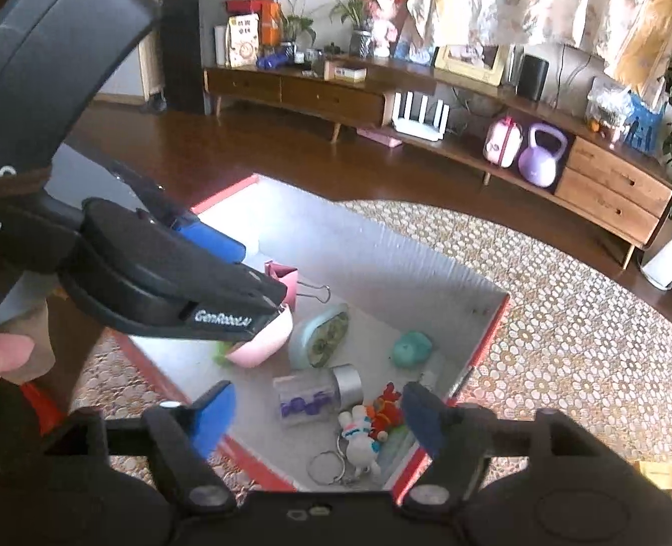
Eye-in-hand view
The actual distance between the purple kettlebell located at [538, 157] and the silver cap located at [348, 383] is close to 1486 mm.
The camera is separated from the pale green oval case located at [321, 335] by 321 mm.
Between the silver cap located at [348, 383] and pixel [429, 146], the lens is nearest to the silver cap located at [348, 383].
